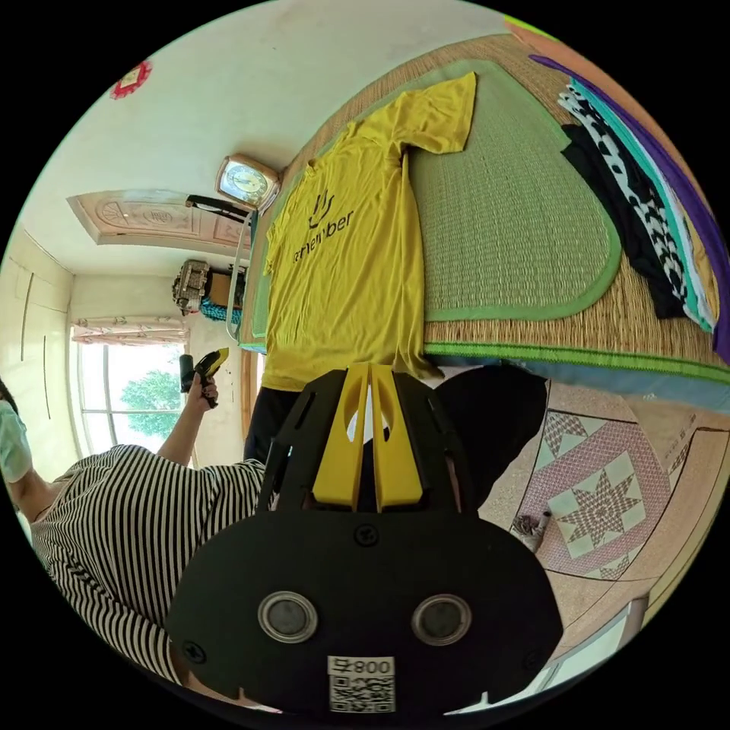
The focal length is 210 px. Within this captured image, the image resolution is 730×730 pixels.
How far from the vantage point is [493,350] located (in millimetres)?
212

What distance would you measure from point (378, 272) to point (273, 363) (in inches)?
18.25

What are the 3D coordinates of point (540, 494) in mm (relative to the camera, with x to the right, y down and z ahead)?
(642, 453, 555)

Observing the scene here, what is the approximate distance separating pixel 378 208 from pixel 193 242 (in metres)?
2.665

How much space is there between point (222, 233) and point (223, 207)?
69.0 centimetres

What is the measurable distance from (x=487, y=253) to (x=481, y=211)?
0.067 m

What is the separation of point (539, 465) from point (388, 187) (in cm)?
92.8

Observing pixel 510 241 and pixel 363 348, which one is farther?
pixel 363 348

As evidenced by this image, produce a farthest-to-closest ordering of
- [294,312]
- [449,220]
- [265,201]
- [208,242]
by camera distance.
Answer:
[208,242] → [265,201] → [294,312] → [449,220]

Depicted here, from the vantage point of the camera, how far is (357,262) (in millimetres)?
380

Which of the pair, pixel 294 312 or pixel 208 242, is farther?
pixel 208 242

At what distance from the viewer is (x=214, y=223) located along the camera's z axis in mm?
1439

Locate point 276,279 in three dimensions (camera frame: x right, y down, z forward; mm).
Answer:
(-356, -363, 749)

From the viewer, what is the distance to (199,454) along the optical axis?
306.2 centimetres

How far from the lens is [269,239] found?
893 mm

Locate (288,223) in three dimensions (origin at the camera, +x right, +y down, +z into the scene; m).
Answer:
(-0.318, -0.600, 0.710)

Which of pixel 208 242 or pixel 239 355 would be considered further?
pixel 239 355

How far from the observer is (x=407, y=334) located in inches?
11.38

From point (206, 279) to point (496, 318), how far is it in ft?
10.057

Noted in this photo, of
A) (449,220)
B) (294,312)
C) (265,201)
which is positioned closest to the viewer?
(449,220)

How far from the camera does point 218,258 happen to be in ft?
6.787

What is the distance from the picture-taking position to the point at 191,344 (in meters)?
2.766

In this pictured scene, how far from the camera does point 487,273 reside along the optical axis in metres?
0.213
